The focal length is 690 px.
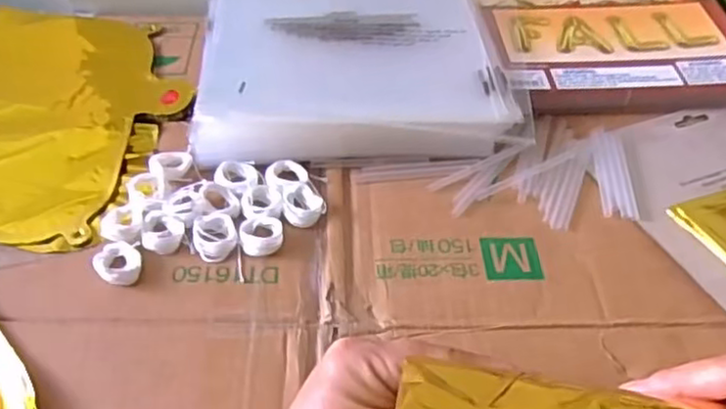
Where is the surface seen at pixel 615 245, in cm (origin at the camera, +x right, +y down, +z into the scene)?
(15.2, 2.5, 42.5)

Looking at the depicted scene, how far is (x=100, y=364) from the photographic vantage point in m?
0.364

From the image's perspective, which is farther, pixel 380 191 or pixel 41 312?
pixel 380 191

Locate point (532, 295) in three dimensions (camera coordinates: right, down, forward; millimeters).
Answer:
(97, 53, 401)

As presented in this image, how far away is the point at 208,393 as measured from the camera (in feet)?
1.159

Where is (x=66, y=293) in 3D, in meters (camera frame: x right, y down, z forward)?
(-0.176, 0.053, 0.397)

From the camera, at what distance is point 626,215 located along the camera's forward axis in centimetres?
44.1

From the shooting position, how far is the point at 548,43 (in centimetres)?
54.5

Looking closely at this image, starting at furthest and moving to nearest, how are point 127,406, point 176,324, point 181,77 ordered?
point 181,77, point 176,324, point 127,406

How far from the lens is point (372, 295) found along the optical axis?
1.311ft

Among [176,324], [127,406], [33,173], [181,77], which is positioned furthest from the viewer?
[181,77]

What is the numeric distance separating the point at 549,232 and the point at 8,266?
0.337 meters

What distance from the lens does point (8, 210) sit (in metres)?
0.440

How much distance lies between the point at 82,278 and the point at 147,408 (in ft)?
0.335

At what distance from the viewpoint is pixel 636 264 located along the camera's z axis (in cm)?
41.4

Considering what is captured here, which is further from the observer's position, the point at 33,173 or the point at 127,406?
the point at 33,173

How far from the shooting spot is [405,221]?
44.0cm

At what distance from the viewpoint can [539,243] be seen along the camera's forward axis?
429 millimetres

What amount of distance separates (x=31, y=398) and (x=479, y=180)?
300 millimetres

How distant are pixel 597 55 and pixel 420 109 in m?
0.161

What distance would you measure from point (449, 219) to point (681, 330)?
14.5 cm

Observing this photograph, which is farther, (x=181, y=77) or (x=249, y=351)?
(x=181, y=77)

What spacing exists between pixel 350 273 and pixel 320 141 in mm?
108
